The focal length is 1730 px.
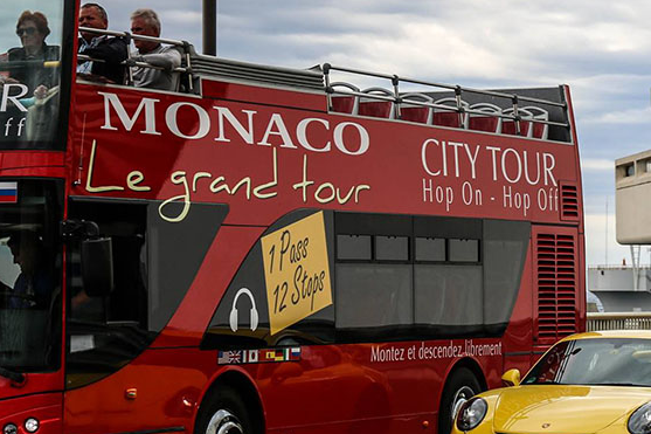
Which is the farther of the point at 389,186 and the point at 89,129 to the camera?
the point at 389,186

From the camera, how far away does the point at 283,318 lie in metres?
14.2

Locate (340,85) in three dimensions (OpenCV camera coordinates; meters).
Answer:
(0.14, -1.17, 15.39)

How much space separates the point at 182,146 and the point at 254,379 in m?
1.97

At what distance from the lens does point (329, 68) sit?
597 inches

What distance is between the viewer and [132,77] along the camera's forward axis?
42.6ft

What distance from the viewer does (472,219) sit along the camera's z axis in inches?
659

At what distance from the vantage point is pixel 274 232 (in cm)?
1419

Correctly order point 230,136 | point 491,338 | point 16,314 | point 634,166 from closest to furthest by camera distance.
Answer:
point 16,314, point 230,136, point 491,338, point 634,166

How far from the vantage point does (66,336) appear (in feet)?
38.7

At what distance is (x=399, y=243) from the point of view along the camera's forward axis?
15.7m

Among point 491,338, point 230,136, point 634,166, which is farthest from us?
point 634,166

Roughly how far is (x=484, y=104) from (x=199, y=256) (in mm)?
5424

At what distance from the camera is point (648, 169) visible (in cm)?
6136

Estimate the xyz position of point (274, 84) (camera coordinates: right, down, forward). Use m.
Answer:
(-0.43, -1.11, 14.47)

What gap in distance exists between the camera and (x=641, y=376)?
13889 mm

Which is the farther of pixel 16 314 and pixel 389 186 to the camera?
pixel 389 186

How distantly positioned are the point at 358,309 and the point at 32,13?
447 cm

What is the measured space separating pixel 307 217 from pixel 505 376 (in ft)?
7.03

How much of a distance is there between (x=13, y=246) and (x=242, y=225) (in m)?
2.56

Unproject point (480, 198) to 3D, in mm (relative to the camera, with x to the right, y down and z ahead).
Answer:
(1521, -183, 16908)

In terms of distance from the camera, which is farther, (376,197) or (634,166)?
(634,166)

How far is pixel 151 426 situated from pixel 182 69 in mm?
2753
